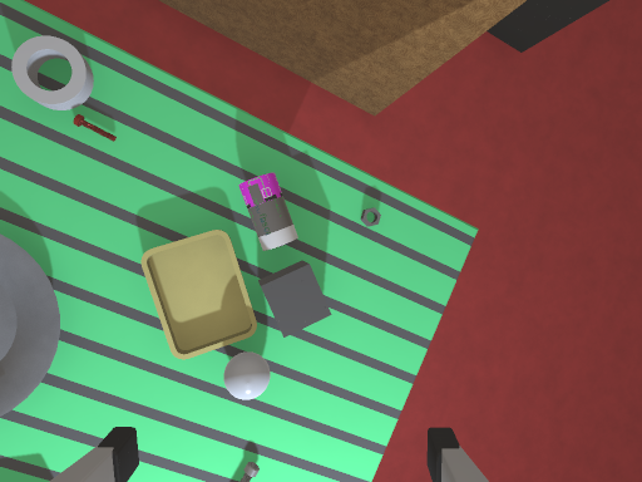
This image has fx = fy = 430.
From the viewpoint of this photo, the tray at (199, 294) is 0.378 metres away.
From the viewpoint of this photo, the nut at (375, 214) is 0.406 metres away.
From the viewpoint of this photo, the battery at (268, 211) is 0.358 metres away.
